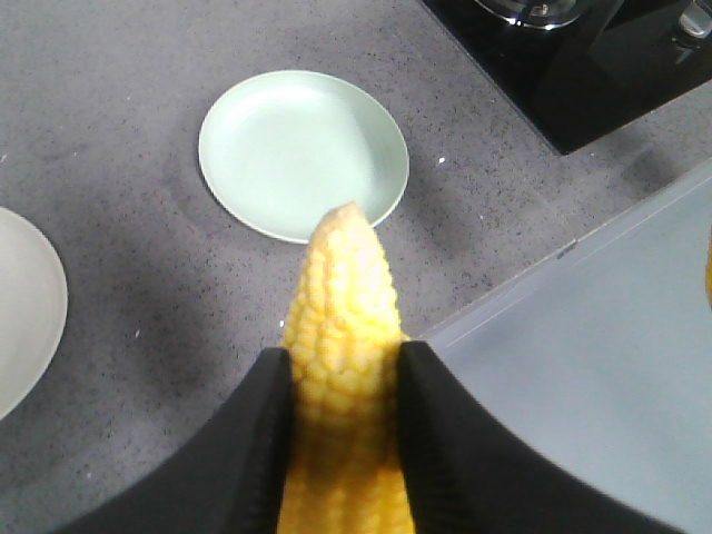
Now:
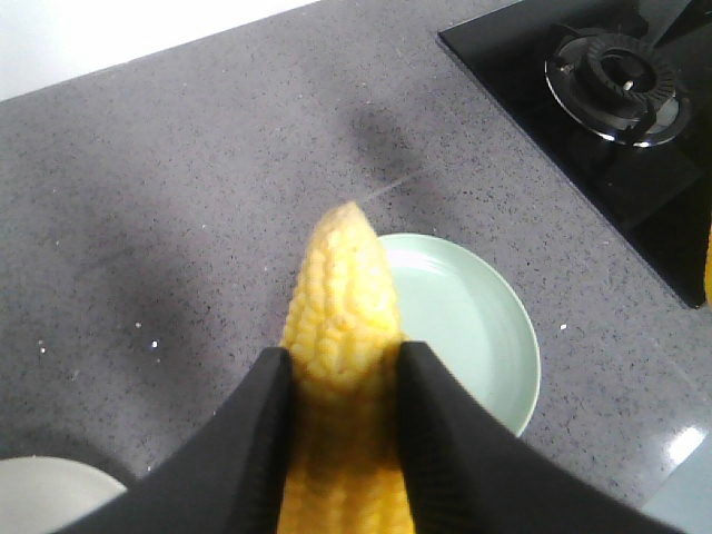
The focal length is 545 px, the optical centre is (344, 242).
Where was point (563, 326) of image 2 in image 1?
[442, 159]
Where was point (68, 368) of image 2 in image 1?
out of view
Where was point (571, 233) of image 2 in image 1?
[461, 91]
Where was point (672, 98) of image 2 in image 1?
out of view
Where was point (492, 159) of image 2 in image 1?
[398, 30]
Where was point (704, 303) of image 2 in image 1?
[576, 152]
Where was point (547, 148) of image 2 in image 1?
[451, 26]
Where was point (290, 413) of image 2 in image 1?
on the gripper
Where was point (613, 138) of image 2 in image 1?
[514, 21]
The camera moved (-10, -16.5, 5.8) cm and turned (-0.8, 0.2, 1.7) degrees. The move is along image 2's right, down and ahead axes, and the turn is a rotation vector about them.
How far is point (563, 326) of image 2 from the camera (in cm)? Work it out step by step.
Same point in image 1: (442, 159)
Lens distortion: small
With the camera's turn undone = (442, 159) rotated by (0.8, -0.2, -1.7) degrees = (438, 148)
Disparity in y = 148 - 326 = -178 px
Pixels from centre = 148 - 242 = -94 px
Depth = (focal length * move down - pixels from centre * move ahead) / disparity = (545 * (-16.5) - (-94) * 5.8) / (-178) = (-8992.5 - (-545.2)) / (-178) = -8447.3 / (-178) = 47.5 cm
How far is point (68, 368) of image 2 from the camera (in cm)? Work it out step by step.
Same point in image 1: out of view, so can't triangulate
Depth by eye: about 40.7 cm
